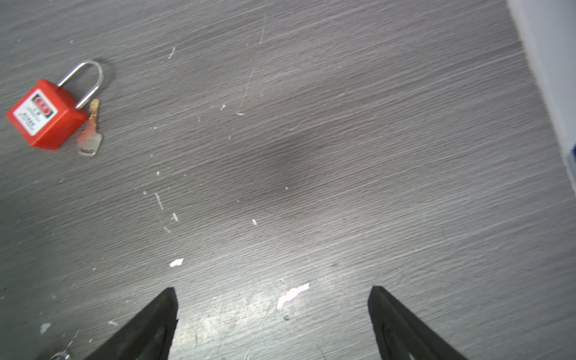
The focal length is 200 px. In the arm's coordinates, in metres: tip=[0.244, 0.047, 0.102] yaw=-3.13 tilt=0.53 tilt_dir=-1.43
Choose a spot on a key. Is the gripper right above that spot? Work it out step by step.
Key: pixel (88, 138)
Going straight down, the gripper lands at: (281, 245)
Offset right in the image ≈ -0.185 m
Offset up in the image ≈ 0.098 m
Image right, in the arm's axes = (cos(yaw), sin(yaw)) = (cos(-3.13), sin(-3.13)) = (-1.000, -0.012)
Image up, in the arm's axes = (-sin(yaw), cos(yaw)) = (0.012, -1.000)
Move = offset right · image right + offset up · image up = -0.185 · (-1.000, -0.012) + 0.098 · (0.012, -1.000) = (0.186, -0.096) m
New position = tip + move = (0.244, 0.047) + (0.186, -0.096) = (0.430, -0.049) m
Length of the move = √(0.186² + (-0.096)²) = 0.209 m
Lined up (within 0.02 m)? 0.209 ≥ 0.02, so no
